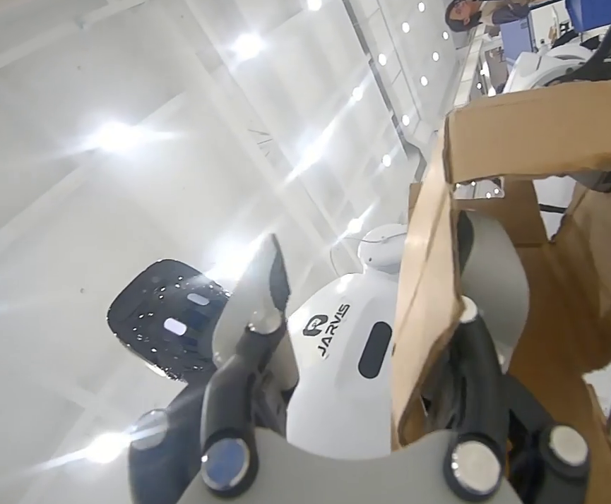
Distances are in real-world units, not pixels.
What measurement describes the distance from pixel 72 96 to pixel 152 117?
2.183 ft

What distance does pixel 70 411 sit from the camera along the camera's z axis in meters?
3.176

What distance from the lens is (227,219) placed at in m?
3.871

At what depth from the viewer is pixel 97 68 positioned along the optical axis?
10.061 ft

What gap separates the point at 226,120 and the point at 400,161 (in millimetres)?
3199

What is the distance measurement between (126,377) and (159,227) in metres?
1.461

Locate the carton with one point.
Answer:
[590, 218]

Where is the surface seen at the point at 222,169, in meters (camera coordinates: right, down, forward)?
(-0.875, -0.916, 3.812)

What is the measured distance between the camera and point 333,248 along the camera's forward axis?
4.787m

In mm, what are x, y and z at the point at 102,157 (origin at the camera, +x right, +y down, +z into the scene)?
(-1808, -855, 3159)

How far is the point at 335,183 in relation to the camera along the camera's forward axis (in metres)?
4.789

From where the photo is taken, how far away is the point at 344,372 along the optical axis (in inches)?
14.12

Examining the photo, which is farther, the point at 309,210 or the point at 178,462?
the point at 309,210

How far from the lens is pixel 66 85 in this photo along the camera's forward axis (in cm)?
294.8

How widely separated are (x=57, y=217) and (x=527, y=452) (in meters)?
3.666

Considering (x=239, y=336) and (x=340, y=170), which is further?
(x=340, y=170)

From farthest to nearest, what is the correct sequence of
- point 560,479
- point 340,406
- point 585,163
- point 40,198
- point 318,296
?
point 40,198
point 318,296
point 340,406
point 585,163
point 560,479

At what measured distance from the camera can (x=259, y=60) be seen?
3.989m
